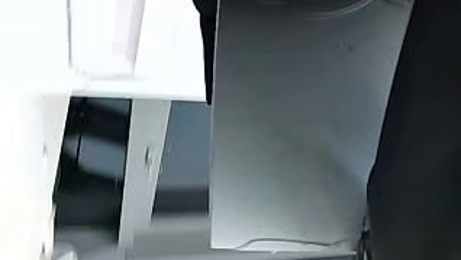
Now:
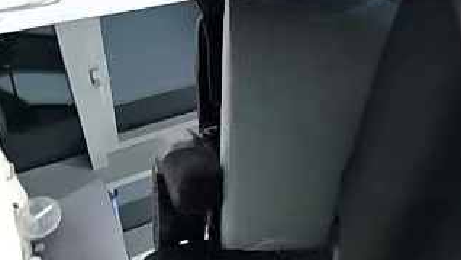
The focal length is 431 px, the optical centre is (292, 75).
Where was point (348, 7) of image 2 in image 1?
moved
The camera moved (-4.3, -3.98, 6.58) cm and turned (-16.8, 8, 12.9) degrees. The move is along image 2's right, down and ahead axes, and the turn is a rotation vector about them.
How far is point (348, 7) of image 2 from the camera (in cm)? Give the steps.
Same point in image 1: it moved, so can't triangulate
Depth ≈ 8.7 cm
